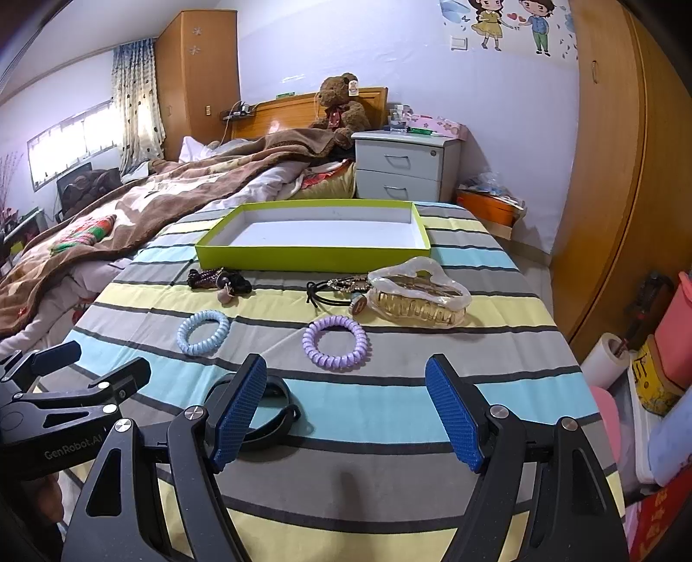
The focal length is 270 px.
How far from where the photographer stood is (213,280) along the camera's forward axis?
0.895 ft

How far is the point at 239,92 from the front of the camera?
1.75 meters

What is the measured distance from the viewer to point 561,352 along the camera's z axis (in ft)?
0.59

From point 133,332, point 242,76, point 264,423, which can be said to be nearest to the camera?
point 264,423

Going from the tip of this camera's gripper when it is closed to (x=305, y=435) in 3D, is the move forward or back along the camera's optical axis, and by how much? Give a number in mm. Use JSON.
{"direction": "forward", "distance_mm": 20}

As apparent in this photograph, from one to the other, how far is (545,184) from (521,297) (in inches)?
49.71

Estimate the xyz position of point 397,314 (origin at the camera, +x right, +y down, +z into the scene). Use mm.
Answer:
(45, 21, 225)

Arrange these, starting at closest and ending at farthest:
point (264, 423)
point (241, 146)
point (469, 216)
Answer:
1. point (264, 423)
2. point (469, 216)
3. point (241, 146)

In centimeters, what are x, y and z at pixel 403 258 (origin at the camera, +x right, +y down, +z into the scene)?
(6.1, -3.3, 26.9)

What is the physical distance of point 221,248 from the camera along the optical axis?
11.09 inches

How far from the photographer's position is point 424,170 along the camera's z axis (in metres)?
0.94

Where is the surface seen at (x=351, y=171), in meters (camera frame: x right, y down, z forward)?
(0.032, -0.540, 1.122)

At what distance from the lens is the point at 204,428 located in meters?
0.07

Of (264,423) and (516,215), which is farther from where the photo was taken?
(516,215)

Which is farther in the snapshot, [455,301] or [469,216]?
[469,216]

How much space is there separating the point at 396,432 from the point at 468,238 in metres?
0.30

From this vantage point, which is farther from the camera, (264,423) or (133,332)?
(133,332)

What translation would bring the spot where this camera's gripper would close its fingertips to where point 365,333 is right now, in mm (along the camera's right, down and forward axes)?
(16, -2, 83)

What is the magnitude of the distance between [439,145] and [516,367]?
0.93 meters

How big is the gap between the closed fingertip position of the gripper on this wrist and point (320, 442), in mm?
62

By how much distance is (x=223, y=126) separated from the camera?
71.38 inches

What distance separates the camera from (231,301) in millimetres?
256

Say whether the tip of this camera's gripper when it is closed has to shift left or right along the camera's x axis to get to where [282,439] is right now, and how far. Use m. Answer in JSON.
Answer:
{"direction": "left", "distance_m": 0.039}

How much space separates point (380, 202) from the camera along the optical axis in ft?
1.25

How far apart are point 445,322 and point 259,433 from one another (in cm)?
16.7

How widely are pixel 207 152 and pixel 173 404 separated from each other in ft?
6.26

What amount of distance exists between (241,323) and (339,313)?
9.1cm
